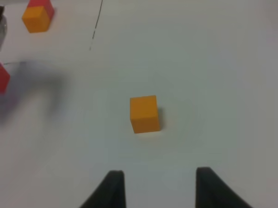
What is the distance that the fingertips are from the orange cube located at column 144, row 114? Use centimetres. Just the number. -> 27.2
